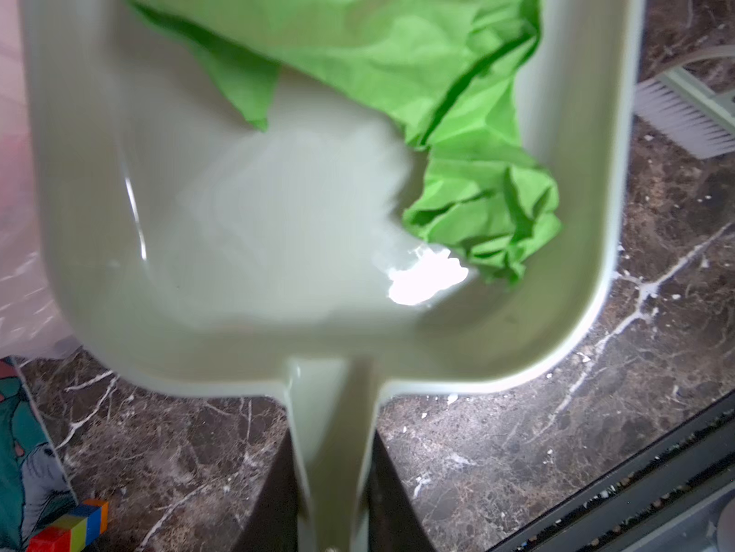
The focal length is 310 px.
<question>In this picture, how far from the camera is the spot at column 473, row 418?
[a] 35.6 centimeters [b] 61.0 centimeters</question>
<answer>a</answer>
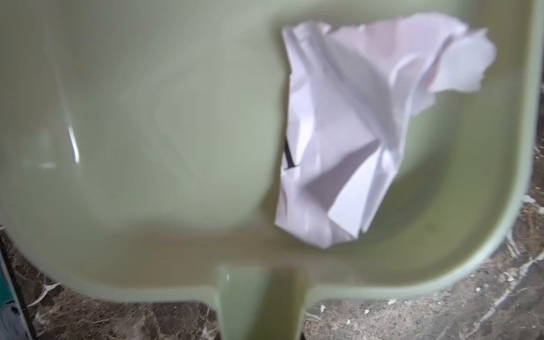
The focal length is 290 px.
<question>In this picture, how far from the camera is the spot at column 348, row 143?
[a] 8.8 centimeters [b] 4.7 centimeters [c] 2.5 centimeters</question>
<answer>a</answer>
